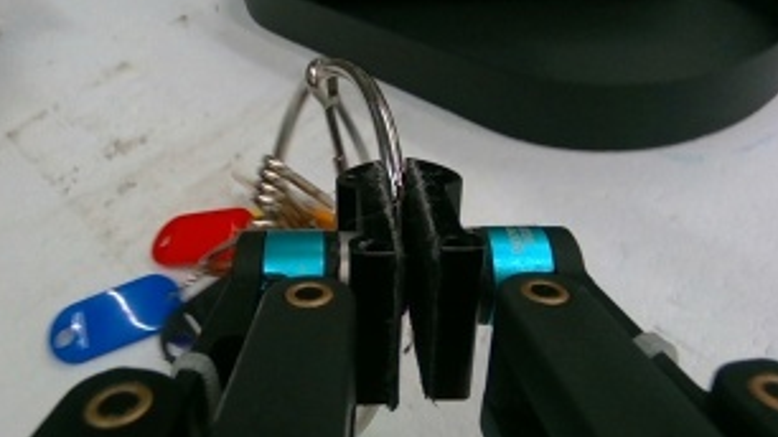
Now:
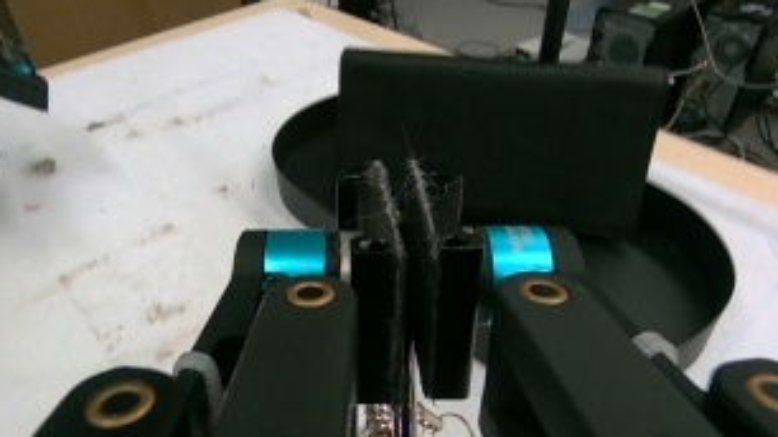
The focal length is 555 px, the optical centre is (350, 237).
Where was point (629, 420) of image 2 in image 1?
on the gripper
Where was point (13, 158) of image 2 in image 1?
out of view
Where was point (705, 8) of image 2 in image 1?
out of view
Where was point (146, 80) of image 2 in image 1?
out of view
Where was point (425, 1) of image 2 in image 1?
out of view
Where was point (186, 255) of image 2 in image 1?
[145, 87]
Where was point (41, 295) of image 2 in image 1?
out of view
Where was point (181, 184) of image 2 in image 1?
[136, 22]
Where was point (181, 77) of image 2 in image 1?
out of view
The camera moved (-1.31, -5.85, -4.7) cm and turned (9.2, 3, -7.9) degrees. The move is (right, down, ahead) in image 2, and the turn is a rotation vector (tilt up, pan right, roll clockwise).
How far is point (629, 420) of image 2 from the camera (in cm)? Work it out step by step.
Same point in image 1: it moves with the camera, so can't triangulate
Depth by eye ≈ 5.4 cm
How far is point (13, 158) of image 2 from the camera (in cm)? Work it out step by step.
Same point in image 1: out of view, so can't triangulate
Depth by eye ≈ 44.8 cm
